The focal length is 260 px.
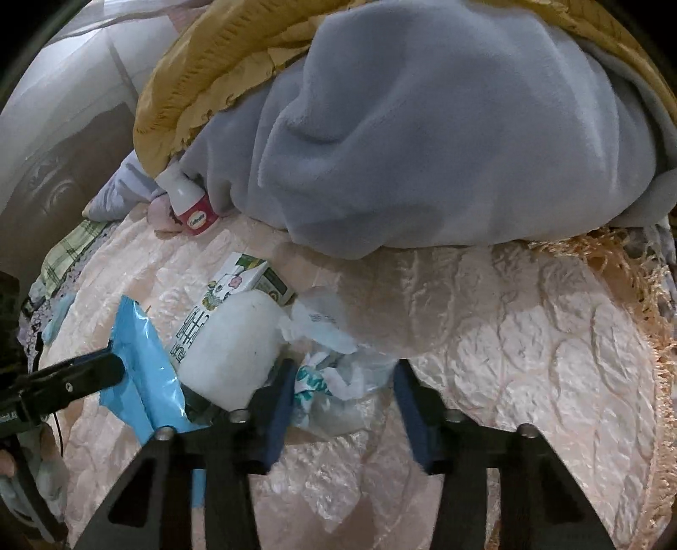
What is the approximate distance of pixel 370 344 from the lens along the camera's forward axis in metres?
0.139

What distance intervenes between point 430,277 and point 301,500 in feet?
0.457

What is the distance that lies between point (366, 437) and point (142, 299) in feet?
1.072

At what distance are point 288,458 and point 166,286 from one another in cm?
25.7

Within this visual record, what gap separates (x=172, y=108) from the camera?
20.3 centimetres

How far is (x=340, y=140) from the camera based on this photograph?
0.085m

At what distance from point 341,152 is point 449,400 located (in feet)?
0.370

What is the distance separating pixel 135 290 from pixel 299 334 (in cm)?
30.3

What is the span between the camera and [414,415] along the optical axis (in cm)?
8.4

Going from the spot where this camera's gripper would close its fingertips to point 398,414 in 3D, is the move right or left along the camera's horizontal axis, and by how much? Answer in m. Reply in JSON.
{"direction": "right", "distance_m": 0.026}

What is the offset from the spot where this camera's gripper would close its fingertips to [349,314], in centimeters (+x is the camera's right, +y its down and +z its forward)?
(0.4, -2.8, 2.6)

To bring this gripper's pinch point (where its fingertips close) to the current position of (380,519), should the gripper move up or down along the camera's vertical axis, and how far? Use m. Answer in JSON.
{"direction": "down", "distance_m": 0.059}

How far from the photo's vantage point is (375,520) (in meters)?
0.083

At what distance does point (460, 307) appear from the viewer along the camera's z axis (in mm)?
126

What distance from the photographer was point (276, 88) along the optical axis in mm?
128

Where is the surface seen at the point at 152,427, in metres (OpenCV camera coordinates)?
(-0.094, 0.064, 0.094)

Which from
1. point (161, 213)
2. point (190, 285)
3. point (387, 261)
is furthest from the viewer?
point (161, 213)

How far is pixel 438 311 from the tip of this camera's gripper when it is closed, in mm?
59

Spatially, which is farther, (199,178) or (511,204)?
(199,178)

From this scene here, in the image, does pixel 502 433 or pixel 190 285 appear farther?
pixel 190 285

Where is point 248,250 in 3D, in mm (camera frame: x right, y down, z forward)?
(-84, -45, 226)

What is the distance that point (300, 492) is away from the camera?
0.336 ft

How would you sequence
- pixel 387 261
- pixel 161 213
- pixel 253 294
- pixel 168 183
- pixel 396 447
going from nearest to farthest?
pixel 396 447
pixel 253 294
pixel 387 261
pixel 168 183
pixel 161 213

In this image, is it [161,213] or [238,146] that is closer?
[238,146]

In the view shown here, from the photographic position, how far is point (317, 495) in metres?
0.099

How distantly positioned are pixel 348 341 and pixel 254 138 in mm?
162

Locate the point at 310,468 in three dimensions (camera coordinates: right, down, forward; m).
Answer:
(-0.015, 0.083, 0.109)
